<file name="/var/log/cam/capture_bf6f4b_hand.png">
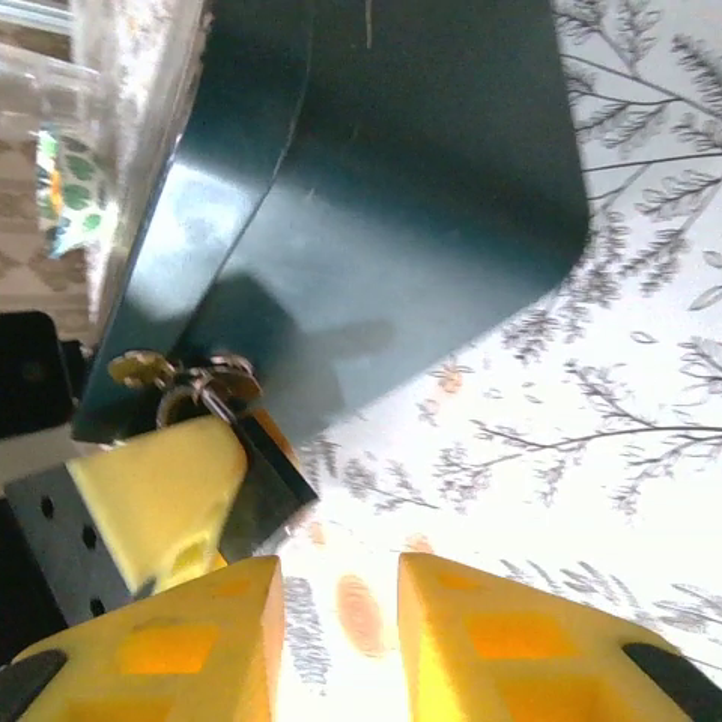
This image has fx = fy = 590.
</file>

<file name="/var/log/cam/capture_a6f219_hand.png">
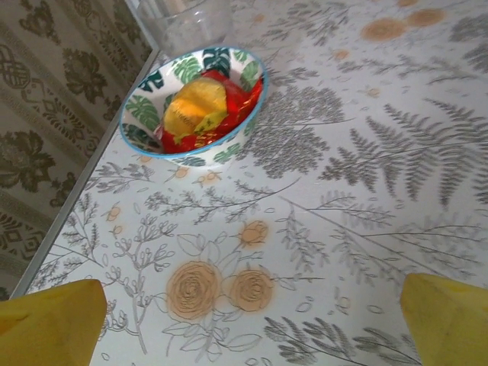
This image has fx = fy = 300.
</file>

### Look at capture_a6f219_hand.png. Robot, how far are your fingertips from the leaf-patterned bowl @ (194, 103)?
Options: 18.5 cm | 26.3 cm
18.5 cm

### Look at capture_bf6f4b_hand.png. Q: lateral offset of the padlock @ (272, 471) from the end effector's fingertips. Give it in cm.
1.4 cm to the left

